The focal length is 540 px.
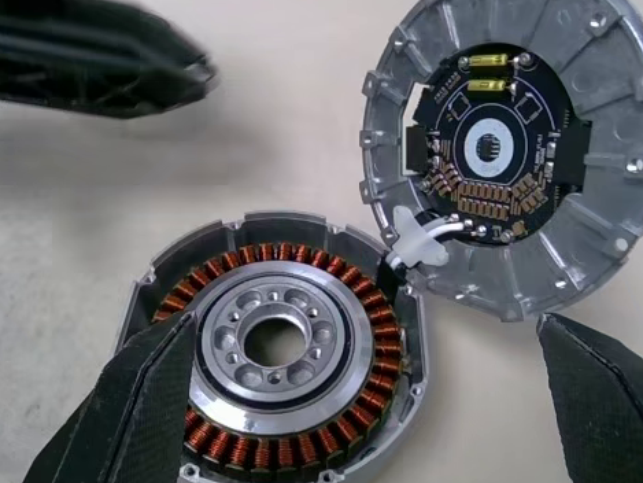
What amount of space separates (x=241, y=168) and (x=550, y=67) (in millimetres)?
139

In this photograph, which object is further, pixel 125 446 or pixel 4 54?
pixel 4 54

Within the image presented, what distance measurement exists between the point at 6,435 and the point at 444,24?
6.42 inches

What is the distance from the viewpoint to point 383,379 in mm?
143

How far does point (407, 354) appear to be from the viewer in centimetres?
14.7

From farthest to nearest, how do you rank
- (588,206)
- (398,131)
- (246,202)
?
(246,202)
(398,131)
(588,206)

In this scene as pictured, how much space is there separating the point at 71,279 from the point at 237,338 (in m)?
0.077

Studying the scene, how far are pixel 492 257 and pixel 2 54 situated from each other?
0.504ft

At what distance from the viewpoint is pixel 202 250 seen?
17.0 centimetres

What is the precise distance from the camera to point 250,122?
0.250 meters

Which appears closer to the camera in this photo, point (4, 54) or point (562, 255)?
point (562, 255)

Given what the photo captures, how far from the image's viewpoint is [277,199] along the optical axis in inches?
8.59

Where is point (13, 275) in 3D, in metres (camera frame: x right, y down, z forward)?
(-0.108, 0.012, 0.186)

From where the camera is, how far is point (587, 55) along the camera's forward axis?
109 millimetres

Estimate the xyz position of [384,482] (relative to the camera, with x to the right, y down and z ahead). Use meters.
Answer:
(0.017, 0.066, 0.146)

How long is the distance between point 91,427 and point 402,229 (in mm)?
106

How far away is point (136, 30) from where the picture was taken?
0.176 metres

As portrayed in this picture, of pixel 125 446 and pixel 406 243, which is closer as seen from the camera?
pixel 125 446

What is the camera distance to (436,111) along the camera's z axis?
14.7 centimetres

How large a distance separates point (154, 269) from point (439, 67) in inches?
3.83

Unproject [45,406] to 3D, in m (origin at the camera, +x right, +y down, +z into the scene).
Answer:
(-0.081, 0.049, 0.155)

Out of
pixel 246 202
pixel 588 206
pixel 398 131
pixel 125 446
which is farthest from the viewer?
pixel 246 202

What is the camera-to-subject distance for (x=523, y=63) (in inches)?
4.85
